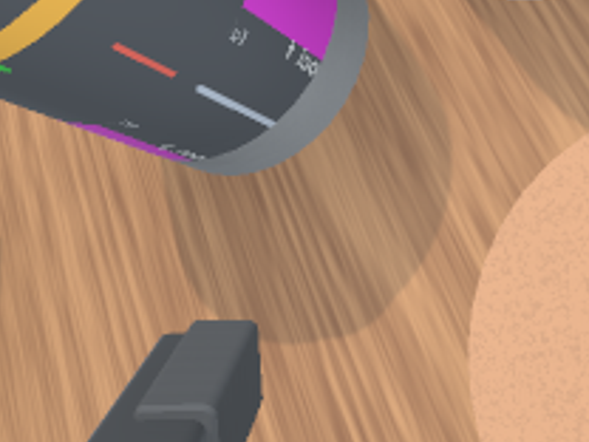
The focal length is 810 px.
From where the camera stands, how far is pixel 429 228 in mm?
169

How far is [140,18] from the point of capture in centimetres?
13.6

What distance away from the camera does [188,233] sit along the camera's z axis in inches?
7.97

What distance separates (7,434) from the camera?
21.9 cm

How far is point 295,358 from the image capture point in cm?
18.0

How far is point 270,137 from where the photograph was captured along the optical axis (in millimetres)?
180

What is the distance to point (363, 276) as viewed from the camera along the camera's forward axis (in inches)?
6.89

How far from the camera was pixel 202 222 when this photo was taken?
0.201m

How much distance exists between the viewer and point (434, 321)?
16.4cm
